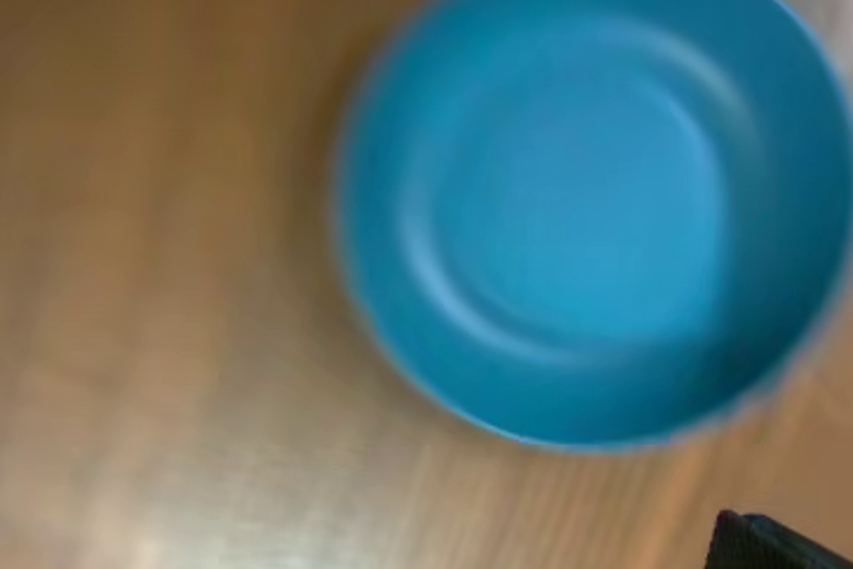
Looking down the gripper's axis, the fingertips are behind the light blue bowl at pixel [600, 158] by 25 centimetres.
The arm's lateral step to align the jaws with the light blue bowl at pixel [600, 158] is 10 centimetres right.
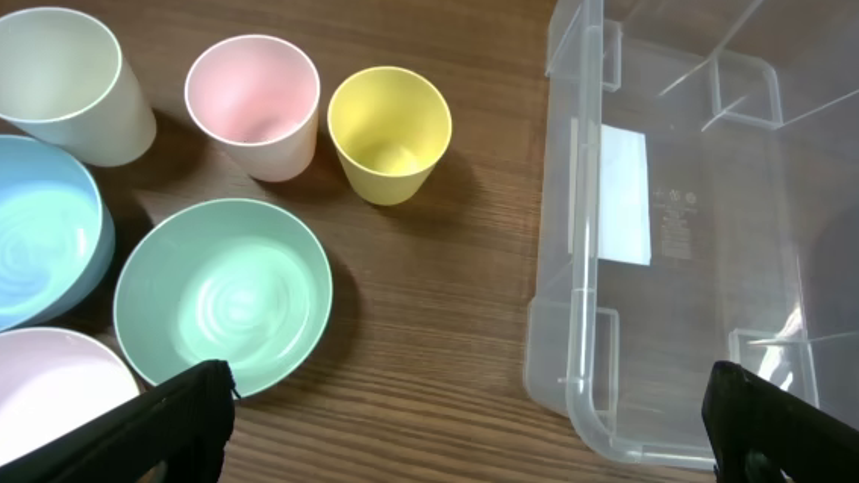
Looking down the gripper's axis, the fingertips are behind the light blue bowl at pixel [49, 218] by 21 centimetres.
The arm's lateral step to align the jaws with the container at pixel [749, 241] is 24 centimetres right.
